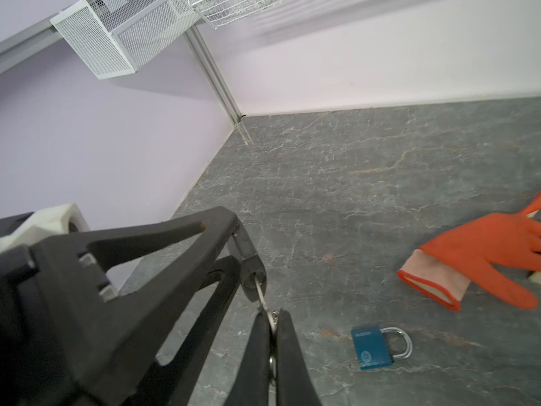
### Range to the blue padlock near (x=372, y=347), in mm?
About 267 mm from the camera.

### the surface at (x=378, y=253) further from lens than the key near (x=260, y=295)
Yes

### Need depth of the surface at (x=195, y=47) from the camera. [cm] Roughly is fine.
It's roughly 63 cm from the lens.

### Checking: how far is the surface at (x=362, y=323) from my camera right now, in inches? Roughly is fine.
Around 12 in.

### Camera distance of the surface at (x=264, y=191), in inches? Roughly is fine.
The surface at (x=264, y=191) sits about 20 in away.

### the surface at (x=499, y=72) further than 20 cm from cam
Yes

